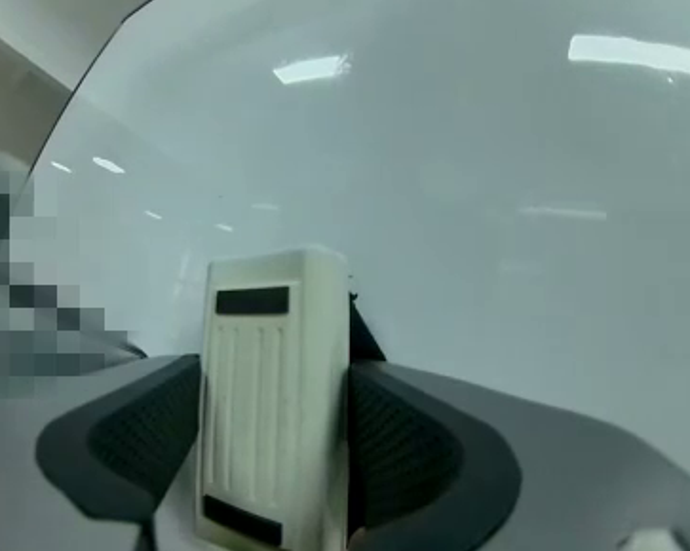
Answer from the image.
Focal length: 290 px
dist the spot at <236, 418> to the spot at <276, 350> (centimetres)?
2.8
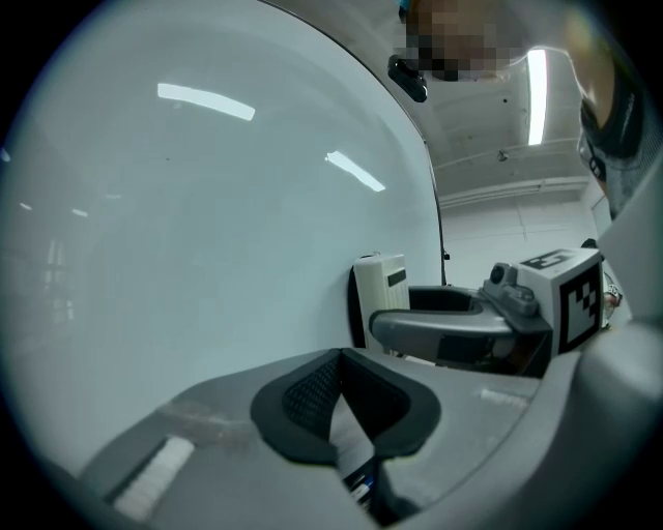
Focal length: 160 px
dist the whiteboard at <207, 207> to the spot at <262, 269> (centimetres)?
5.9
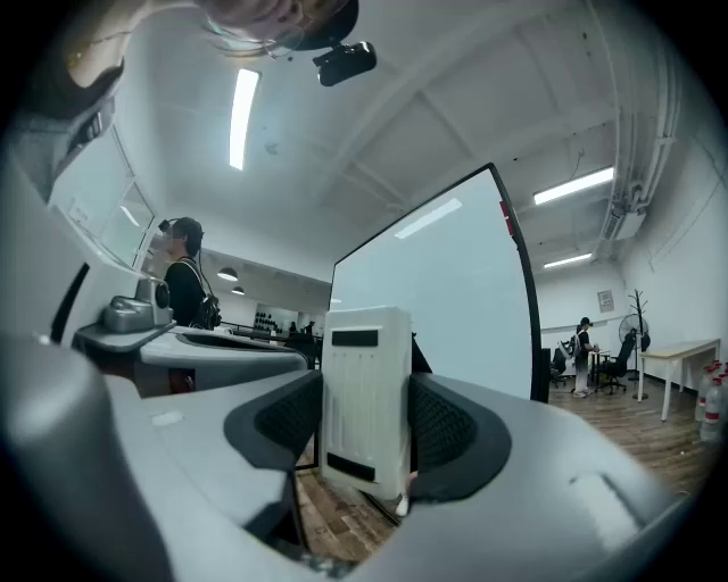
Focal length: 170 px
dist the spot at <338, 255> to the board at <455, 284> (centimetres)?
366.1
